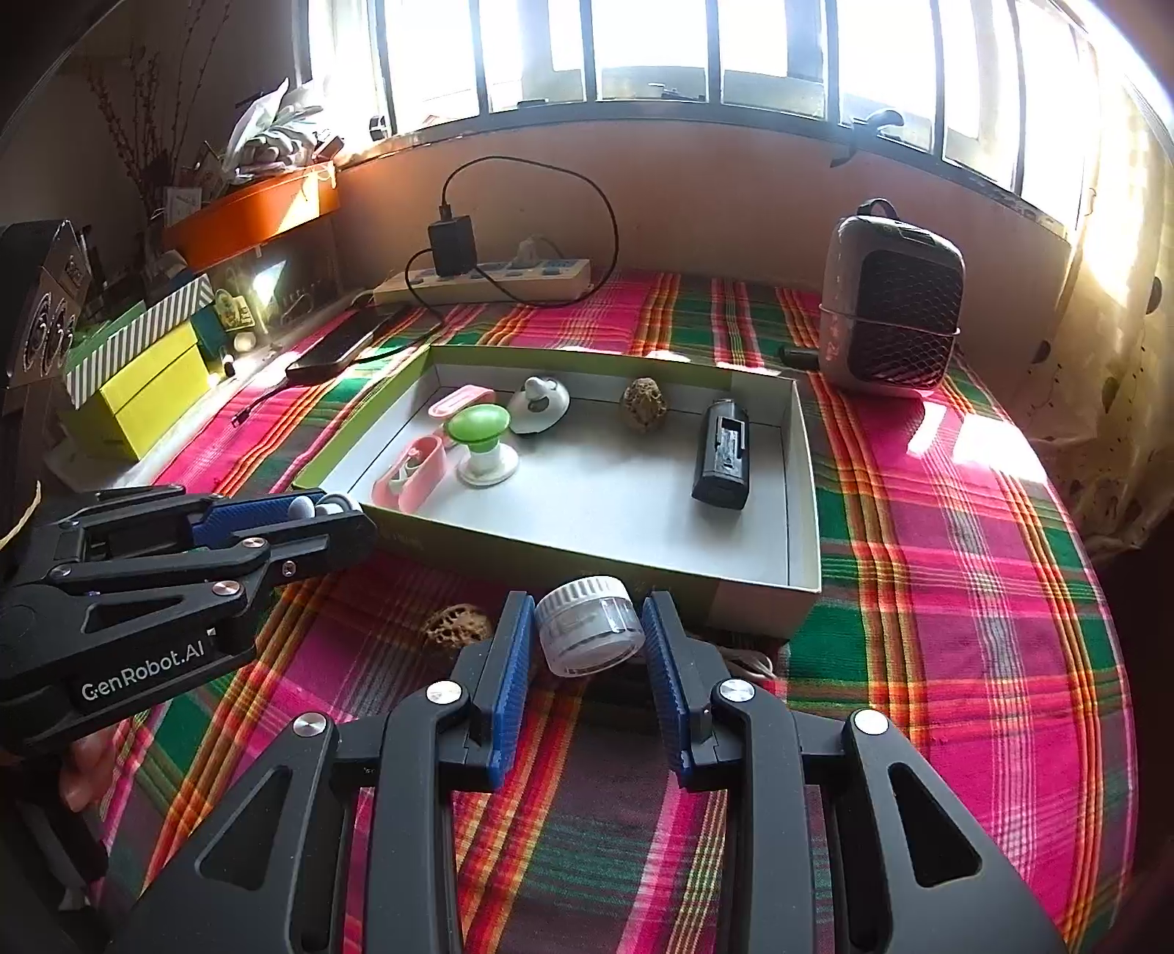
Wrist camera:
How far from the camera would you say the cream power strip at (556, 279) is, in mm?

416 millimeters

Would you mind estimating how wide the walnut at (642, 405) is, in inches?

1.0 inches

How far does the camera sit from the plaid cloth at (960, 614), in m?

0.156 meters

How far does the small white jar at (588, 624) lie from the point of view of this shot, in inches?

4.3 inches

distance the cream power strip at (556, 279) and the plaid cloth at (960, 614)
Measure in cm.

43.0 centimeters

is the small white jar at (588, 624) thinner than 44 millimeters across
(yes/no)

yes

